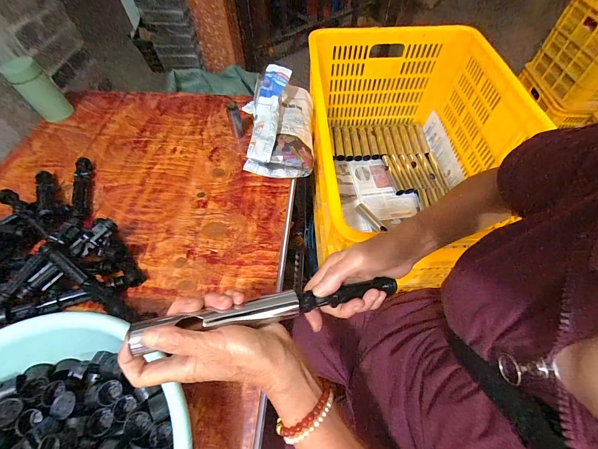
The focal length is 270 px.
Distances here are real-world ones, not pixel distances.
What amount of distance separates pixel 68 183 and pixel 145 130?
0.189 metres

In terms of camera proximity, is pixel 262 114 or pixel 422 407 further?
pixel 262 114

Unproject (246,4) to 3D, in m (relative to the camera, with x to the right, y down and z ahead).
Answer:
(-0.327, -1.374, 1.704)

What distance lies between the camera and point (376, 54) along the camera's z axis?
0.735m

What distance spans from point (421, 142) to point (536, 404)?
0.942m

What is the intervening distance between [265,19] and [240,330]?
2099mm

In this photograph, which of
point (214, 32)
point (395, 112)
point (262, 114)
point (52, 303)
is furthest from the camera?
point (214, 32)

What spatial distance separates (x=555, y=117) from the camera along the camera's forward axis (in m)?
1.265

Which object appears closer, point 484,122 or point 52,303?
point 52,303

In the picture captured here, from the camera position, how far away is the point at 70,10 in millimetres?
1467

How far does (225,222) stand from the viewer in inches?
18.86

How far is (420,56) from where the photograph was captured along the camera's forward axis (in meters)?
0.743

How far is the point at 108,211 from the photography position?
0.495 metres

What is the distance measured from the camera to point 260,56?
2022mm

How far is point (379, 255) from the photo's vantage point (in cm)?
25.9

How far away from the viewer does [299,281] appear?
104.4 centimetres

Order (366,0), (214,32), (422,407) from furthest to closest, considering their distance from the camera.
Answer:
(366,0)
(214,32)
(422,407)

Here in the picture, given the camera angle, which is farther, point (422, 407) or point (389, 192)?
point (389, 192)

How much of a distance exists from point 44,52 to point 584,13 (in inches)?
78.22

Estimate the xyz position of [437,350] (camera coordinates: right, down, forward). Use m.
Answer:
(0.147, 0.134, 0.290)

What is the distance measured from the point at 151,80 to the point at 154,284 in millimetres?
1941

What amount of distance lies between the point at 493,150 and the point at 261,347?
67.2 centimetres

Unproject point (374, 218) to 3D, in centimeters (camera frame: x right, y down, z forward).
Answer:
(20.1, -1.6, 72.1)
